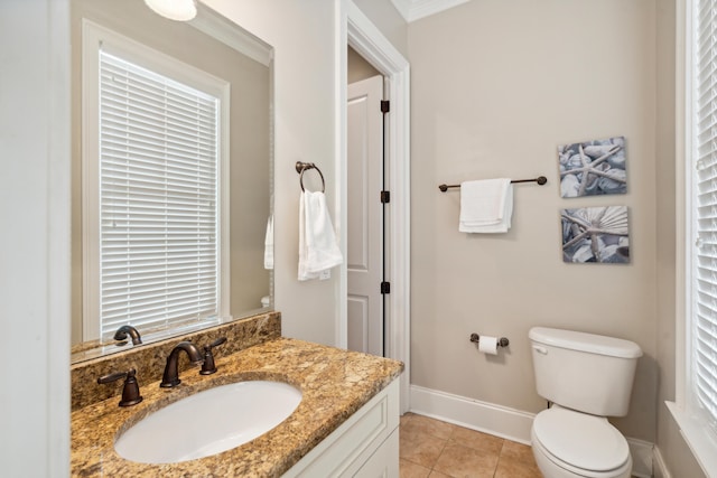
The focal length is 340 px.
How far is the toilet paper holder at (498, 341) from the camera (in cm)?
198.1
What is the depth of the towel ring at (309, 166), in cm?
135.4
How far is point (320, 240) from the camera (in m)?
1.327
